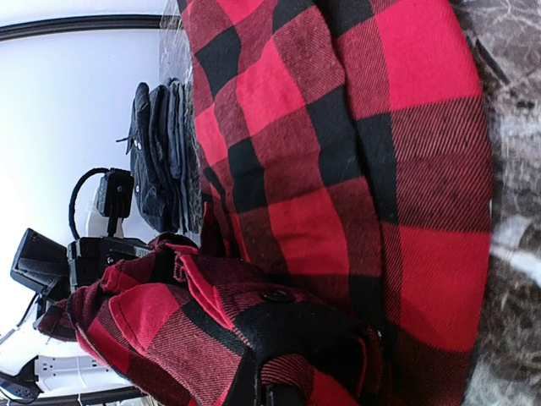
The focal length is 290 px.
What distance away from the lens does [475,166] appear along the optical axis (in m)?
0.065

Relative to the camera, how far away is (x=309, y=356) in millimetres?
82

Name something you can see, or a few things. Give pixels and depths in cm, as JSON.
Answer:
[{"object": "dark shirt", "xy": [165, 152], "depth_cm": 38.1}]

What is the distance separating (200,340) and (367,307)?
0.223ft

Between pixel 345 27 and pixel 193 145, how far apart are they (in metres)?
0.277

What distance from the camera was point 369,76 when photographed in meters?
0.090

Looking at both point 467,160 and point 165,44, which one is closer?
point 467,160

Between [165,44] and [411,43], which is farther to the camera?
[165,44]

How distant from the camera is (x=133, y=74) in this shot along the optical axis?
24.56 inches

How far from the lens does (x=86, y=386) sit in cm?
40.9

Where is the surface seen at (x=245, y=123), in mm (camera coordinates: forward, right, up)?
(150, -9, 42)

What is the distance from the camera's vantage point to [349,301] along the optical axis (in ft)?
0.372

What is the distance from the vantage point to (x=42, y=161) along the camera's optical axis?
547 mm

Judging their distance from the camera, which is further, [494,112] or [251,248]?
[251,248]

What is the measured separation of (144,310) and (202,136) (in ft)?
0.411

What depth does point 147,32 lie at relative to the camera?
621 millimetres

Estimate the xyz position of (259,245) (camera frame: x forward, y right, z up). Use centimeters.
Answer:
(15.8, -0.2, -2.3)

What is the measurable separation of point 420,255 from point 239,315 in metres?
0.064
